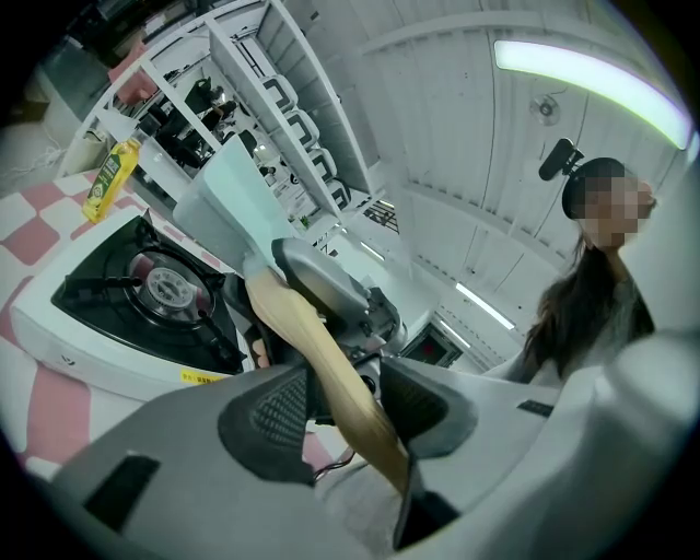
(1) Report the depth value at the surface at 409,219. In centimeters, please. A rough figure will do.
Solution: 286
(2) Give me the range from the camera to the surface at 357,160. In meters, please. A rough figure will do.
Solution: 1.24
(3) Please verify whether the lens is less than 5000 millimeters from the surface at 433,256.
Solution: yes
